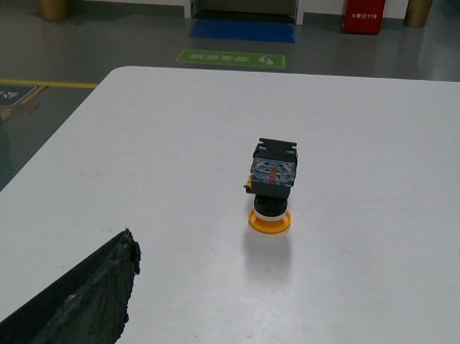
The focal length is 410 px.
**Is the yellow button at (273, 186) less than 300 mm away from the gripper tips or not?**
Yes

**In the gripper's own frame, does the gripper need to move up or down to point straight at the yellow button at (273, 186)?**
Down

